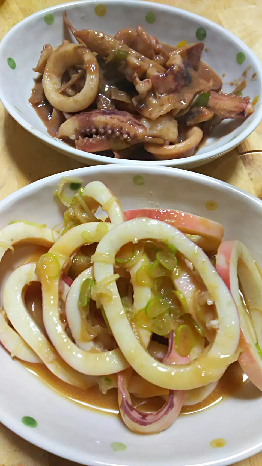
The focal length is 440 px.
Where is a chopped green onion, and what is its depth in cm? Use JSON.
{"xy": [28, 223], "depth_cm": 21.0}
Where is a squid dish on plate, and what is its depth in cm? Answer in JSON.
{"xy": [130, 95], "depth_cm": 26.9}
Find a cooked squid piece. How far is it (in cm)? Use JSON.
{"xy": [126, 334], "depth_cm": 17.5}
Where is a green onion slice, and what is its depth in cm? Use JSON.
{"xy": [184, 340], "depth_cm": 18.3}
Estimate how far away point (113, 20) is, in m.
0.30
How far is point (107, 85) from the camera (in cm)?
27.0
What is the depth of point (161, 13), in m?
0.29
